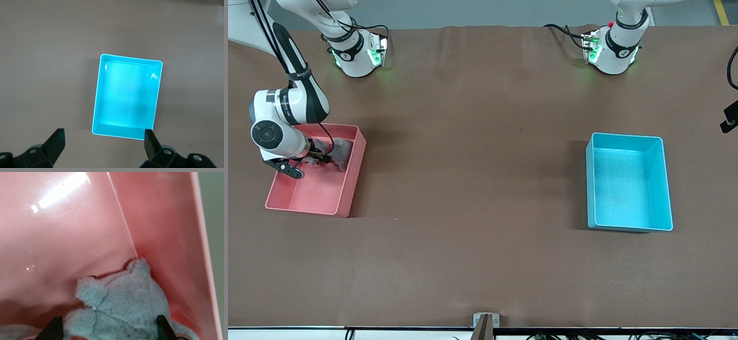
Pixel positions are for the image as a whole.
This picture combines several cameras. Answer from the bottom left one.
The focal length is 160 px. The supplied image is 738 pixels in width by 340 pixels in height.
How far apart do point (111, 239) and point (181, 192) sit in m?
0.095

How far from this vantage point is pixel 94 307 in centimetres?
14.0

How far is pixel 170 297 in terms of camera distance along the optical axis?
156mm

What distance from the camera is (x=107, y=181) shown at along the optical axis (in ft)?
0.515

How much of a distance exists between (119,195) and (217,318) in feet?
0.435

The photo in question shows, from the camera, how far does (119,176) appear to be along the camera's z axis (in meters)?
0.140

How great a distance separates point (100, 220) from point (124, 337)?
11.3cm

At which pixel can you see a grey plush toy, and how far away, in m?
[123, 314], 0.138 m

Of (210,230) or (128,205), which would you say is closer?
(128,205)

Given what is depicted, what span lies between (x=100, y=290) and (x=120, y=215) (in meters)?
0.081

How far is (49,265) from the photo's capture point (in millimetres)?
161

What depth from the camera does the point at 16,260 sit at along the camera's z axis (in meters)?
0.152

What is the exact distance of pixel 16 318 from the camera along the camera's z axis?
164 millimetres

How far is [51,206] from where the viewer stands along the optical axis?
0.150 m

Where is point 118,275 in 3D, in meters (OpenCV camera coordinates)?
(0.007, 0.020, 0.160)

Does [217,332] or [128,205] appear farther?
[128,205]

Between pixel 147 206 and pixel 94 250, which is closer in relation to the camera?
pixel 147 206

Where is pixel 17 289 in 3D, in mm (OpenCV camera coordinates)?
(-93, 33, 158)
